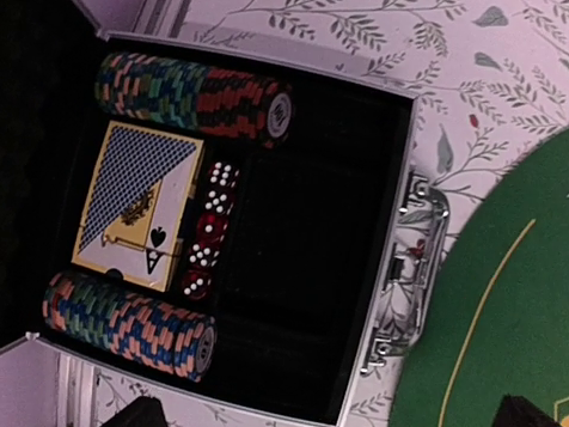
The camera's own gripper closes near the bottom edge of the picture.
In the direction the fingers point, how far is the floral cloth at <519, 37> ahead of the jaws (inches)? 9 in
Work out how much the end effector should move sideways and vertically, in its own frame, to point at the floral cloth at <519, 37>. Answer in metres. right 0.14 m, then up 0.10 m
